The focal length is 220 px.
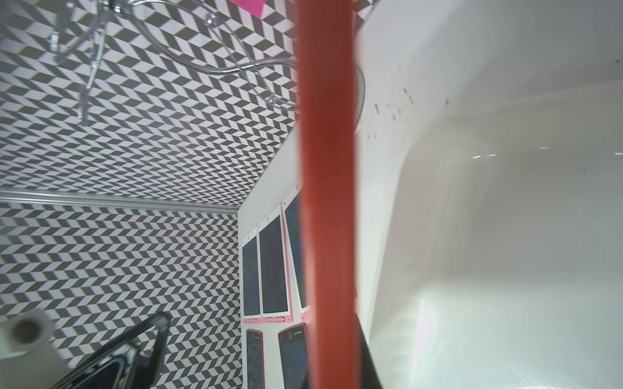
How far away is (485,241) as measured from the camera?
195mm

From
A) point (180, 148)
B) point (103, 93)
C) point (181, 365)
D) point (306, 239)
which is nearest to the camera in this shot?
point (306, 239)

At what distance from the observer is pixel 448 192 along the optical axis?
0.741ft

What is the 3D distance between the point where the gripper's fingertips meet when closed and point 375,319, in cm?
17.8

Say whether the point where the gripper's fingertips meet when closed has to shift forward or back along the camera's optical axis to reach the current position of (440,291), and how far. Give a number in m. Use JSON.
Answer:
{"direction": "forward", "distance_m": 0.124}

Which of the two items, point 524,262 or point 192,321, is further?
point 192,321

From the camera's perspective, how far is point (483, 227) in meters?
0.198

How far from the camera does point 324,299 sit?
62 millimetres

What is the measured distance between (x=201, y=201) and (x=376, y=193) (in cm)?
76.7

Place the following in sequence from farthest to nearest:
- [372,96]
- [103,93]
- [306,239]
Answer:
[103,93]
[372,96]
[306,239]

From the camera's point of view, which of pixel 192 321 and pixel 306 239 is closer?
pixel 306 239

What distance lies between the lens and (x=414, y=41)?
26.6cm

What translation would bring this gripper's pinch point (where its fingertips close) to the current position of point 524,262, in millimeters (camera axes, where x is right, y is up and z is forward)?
(163, 3, 78)

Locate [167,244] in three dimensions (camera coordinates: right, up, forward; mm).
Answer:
(-546, -153, 789)

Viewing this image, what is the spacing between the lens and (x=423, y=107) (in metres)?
0.249

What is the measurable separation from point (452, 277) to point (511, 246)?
0.055 m

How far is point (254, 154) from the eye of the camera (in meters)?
0.653

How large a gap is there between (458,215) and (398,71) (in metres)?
0.184

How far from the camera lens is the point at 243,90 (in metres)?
0.470

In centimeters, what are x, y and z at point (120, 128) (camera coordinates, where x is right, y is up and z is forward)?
(-46.2, 15.3, 50.8)

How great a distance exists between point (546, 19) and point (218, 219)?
3.136 ft

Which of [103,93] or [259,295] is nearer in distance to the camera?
[103,93]

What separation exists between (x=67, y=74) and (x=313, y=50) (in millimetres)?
581

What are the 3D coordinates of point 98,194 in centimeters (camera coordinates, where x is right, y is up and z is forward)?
(-72.5, 1.6, 71.6)

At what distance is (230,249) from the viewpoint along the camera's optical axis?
89.1cm

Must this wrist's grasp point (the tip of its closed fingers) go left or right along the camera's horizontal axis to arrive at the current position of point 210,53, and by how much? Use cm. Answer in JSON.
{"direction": "left", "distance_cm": 19.8}
